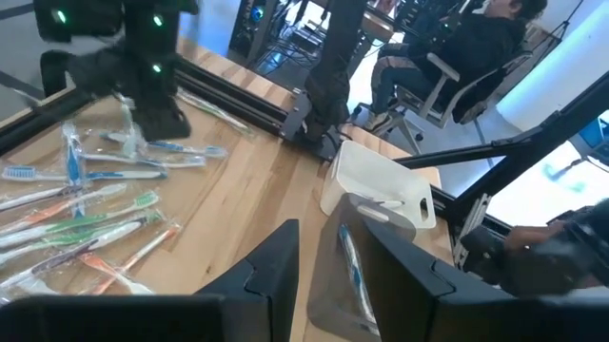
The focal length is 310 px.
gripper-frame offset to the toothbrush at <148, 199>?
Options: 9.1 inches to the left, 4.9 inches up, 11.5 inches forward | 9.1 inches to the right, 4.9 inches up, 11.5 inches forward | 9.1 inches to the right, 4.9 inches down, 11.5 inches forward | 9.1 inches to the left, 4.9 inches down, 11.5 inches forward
9.1 inches to the left, 4.9 inches down, 11.5 inches forward
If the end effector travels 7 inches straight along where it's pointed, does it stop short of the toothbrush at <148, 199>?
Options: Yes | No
Yes
